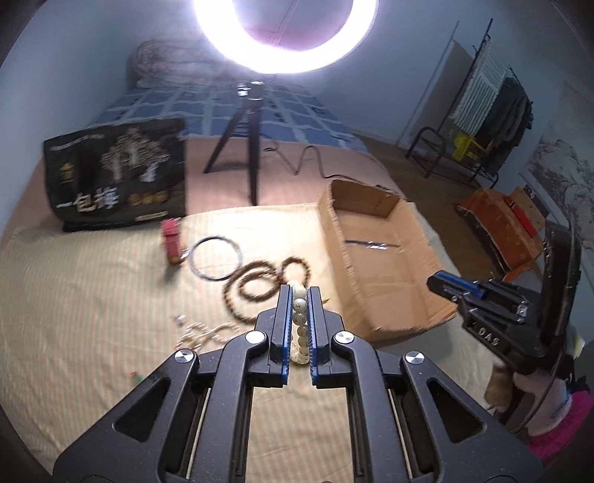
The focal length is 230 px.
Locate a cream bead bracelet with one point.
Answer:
(300, 323)

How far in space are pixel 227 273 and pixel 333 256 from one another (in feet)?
0.469

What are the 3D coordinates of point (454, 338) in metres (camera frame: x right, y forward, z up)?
(0.271, 0.298, -0.179)

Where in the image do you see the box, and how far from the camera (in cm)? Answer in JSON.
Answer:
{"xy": [390, 268], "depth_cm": 35.9}

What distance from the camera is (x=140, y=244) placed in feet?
0.854

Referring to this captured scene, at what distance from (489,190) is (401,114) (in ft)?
3.376

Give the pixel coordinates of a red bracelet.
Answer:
(171, 242)

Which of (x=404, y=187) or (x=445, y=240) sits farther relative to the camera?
(x=404, y=187)

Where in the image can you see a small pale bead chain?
(202, 332)

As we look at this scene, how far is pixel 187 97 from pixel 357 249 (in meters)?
0.826

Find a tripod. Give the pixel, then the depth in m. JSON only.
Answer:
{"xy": [252, 145], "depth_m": 0.338}

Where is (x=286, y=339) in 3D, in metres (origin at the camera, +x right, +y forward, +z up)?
(-0.004, 0.080, -0.039)

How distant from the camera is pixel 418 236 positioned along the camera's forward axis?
36.4 cm

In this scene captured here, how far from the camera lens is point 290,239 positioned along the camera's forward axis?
34.4 centimetres

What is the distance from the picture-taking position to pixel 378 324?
0.276 meters

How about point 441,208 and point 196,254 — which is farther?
point 441,208

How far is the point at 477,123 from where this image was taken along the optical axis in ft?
4.635

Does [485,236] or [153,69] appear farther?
[485,236]

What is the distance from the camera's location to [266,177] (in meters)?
0.444

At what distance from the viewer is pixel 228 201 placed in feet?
1.209

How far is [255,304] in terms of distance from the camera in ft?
0.856

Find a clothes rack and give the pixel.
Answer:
(482, 111)

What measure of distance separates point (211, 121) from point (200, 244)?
1.534 ft
